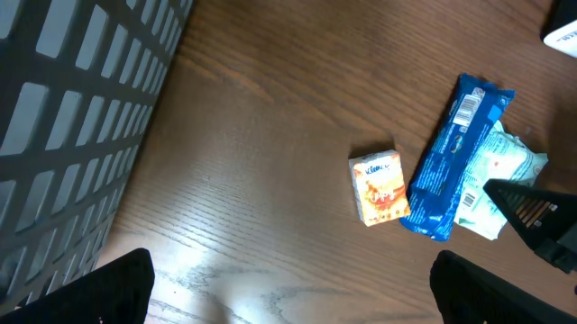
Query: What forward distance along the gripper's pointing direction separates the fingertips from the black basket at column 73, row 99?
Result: 6.3 centimeters
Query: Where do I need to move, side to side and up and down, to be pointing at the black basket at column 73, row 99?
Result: Left 10.0 centimeters, up 3.9 centimeters
